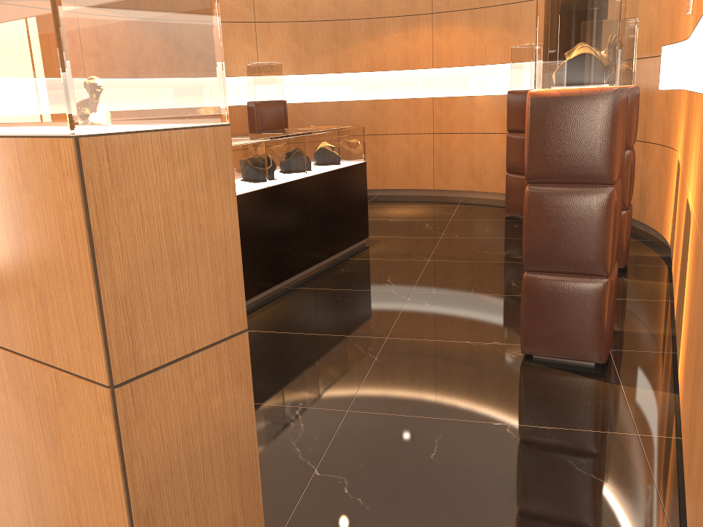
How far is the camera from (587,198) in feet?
10.9

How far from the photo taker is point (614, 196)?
10.8 ft

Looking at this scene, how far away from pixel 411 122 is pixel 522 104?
242 centimetres

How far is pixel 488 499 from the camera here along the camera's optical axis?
245cm

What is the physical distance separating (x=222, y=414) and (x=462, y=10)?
8416mm

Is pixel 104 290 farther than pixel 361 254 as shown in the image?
No

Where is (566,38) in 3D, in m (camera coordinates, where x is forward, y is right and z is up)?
(3.22, 1.08, 1.13)

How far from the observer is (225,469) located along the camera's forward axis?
64.6 inches

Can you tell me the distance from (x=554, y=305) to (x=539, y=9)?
1547 mm

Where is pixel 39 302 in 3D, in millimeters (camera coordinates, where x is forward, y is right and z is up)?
(1432, -692, -87)

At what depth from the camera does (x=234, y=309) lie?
1.60 m

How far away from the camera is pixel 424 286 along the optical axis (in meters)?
5.20

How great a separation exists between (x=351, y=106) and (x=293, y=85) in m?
0.92

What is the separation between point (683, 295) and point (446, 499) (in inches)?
68.5

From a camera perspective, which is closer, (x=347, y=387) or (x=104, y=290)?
(x=104, y=290)

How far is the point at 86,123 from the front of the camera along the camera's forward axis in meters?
1.23

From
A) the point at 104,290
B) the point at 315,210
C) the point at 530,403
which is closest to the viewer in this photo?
the point at 104,290

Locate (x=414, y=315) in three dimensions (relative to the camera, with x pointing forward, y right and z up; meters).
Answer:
(4.51, 0.44, -0.37)

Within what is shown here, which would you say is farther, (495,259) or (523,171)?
(523,171)

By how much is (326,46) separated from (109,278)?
8.81 meters

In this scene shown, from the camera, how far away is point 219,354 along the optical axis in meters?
1.58

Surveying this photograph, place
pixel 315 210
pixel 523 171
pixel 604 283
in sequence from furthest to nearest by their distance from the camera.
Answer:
1. pixel 523 171
2. pixel 315 210
3. pixel 604 283

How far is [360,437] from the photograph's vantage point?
2.93 meters
